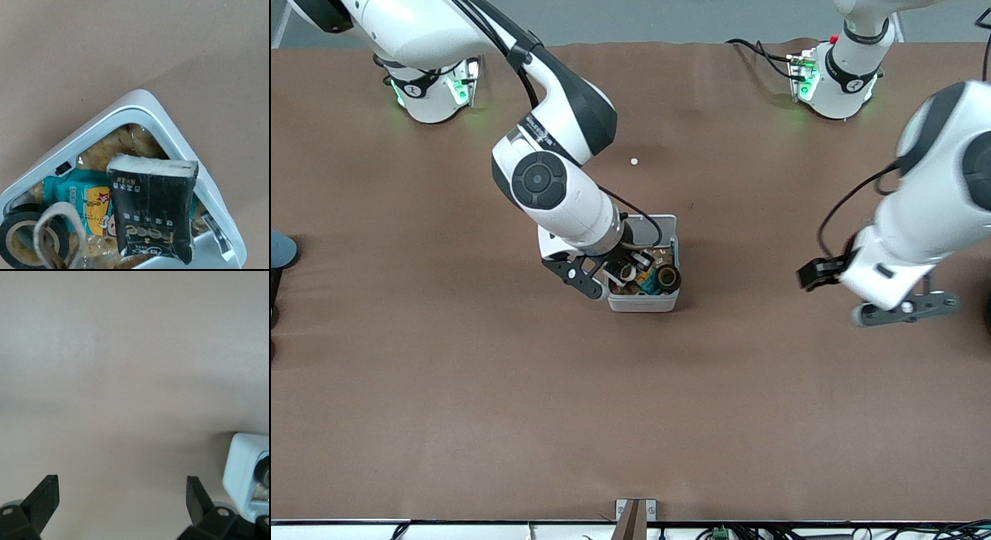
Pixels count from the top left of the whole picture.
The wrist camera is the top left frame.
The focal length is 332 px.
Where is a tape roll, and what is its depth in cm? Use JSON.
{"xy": [21, 242], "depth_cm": 25.8}
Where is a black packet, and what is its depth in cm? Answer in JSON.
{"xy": [150, 209], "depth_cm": 20.3}
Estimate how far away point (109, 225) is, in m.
0.256
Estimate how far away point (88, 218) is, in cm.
25.7
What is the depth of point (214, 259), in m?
0.247
